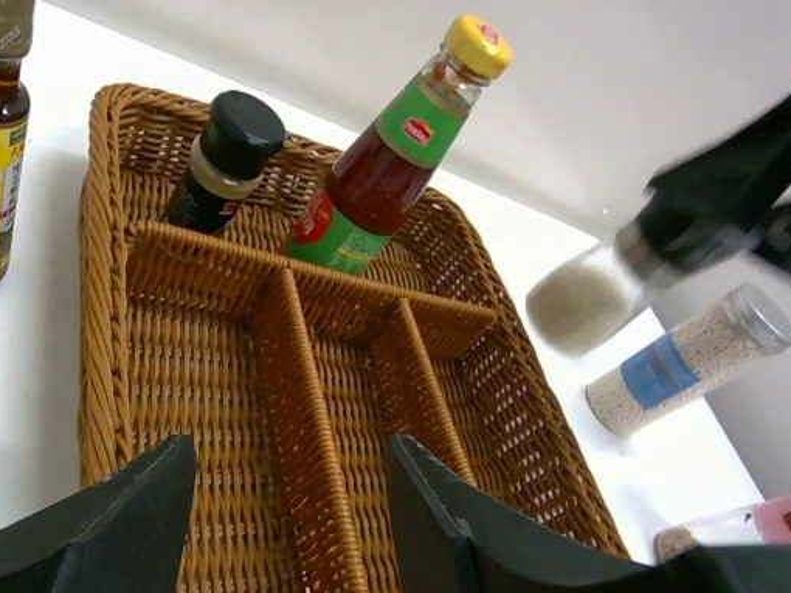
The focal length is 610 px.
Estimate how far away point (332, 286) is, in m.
0.359
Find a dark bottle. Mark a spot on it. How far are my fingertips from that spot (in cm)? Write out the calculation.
Where the fingertips would meet: pixel (287, 448), depth: about 14.9 cm
Dark bottle: pixel (244, 135), depth: about 29.5 cm
Forward = object depth - fingertip depth = 29.5 - 14.9 = 14.6 cm
Right of the fingertips: about -2.6 cm
Down from the fingertips: about -13.6 cm
Straight-line distance = sqrt(forward^2 + right^2 + down^2) = sqrt(14.6^2 + (-2.6)^2 + (-13.6)^2) = 20.1 cm
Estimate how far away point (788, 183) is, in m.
0.277
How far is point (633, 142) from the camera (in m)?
0.708
